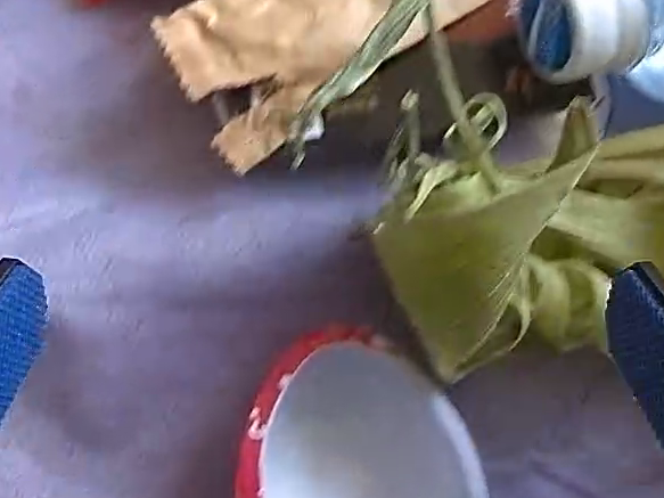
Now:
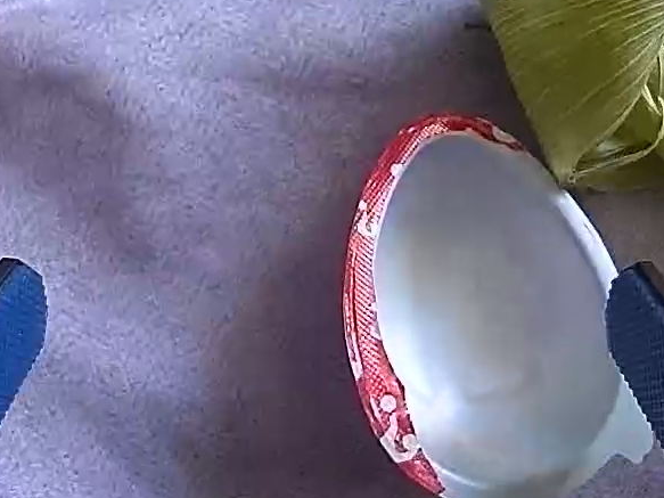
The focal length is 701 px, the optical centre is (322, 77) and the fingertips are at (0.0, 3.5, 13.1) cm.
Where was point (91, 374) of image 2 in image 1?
out of view
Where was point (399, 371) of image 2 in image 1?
out of view
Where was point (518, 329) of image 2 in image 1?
[395, 496]
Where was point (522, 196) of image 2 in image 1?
[399, 392]
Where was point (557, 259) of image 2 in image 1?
[425, 438]
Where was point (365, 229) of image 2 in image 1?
[255, 431]
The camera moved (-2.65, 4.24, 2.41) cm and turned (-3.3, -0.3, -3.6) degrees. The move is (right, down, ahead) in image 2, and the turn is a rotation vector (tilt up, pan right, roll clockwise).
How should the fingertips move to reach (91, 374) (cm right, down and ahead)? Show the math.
In image 1: out of view, so can't triangulate
Estimated depth ≈ 11.7 cm
Right of the camera ≈ -4.3 cm
Down from the camera ≈ 5.5 cm
Offset = (right, down, depth) - fingertips = (-4.3, 5.5, 11.7) - (0.0, 3.5, 13.1) = (-4.3, 2.0, -1.4) cm
Between the fingers? maybe
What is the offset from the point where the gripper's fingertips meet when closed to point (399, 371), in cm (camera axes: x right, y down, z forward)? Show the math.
In image 1: out of view, so can't triangulate
Estimated depth ≈ 11.4 cm
Right of the camera ≈ 1.3 cm
Down from the camera ≈ 5.1 cm
Offset = (right, down, depth) - fingertips = (1.3, 5.1, 11.4) - (0.0, 3.5, 13.1) = (1.3, 1.6, -1.7) cm
Between the fingers? maybe
